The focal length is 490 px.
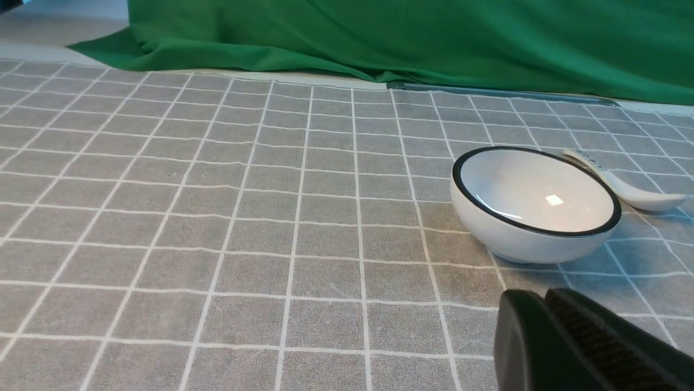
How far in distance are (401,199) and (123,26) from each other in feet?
1.797

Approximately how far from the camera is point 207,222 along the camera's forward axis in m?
0.362

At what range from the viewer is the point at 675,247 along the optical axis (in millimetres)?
384

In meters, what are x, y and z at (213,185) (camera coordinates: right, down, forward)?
(-0.111, -0.013, 0.401)

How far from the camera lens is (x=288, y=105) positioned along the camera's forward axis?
54.7cm

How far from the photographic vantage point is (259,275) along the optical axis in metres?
0.321

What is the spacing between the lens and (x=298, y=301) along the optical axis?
0.305m

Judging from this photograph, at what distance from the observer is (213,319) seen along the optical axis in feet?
0.945

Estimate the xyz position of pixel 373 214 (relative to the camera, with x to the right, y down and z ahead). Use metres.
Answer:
(0.020, 0.010, 0.388)

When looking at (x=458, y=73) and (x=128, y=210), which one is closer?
(x=128, y=210)

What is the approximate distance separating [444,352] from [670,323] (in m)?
0.158

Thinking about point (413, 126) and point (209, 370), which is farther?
point (413, 126)

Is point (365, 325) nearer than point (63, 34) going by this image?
Yes

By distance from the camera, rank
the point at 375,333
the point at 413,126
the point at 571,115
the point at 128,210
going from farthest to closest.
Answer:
1. the point at 571,115
2. the point at 413,126
3. the point at 128,210
4. the point at 375,333

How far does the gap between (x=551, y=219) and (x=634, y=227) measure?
94mm

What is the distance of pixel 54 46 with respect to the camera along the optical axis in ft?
2.069

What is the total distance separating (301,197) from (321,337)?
0.144 meters

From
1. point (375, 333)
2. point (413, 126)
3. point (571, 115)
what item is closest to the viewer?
point (375, 333)

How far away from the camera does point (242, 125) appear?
49.7cm

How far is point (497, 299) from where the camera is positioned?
1.060 feet

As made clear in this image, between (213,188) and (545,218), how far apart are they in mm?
259

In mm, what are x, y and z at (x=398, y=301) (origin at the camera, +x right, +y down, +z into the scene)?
(32, 64, 313)

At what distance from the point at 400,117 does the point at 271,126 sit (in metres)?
0.144
